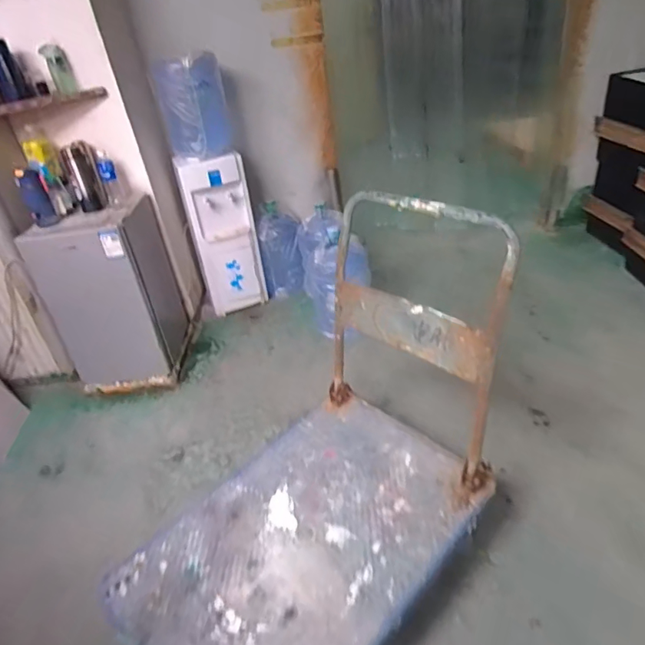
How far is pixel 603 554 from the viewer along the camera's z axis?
119.6cm

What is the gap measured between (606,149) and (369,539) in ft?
6.46

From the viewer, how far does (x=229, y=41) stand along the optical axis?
186.3cm

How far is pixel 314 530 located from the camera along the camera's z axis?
1.18 m

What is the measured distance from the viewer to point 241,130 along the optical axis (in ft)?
6.76

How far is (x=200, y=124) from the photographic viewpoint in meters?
1.75

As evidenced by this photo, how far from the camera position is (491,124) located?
86.07 inches

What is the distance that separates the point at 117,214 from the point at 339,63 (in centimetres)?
117.3

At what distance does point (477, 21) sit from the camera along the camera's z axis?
6.406 feet

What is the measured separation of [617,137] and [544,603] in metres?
1.86

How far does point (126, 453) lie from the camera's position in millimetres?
1615

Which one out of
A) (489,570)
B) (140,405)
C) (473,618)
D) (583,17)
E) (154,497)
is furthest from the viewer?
(583,17)

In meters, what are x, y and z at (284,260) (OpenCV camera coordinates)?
(-0.176, -0.292, 2.164)

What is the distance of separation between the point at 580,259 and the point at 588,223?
360 millimetres

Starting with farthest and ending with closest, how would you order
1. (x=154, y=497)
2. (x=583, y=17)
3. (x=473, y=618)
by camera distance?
(x=583, y=17), (x=154, y=497), (x=473, y=618)

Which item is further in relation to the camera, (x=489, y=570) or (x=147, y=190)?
(x=147, y=190)

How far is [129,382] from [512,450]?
1.36m

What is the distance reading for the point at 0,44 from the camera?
4.591ft

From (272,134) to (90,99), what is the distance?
2.496 ft

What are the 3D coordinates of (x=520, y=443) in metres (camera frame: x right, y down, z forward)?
(0.625, 0.374, 1.540)

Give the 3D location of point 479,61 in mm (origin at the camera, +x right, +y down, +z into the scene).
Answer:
(694, -1163, 2043)

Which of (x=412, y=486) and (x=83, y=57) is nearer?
(x=412, y=486)
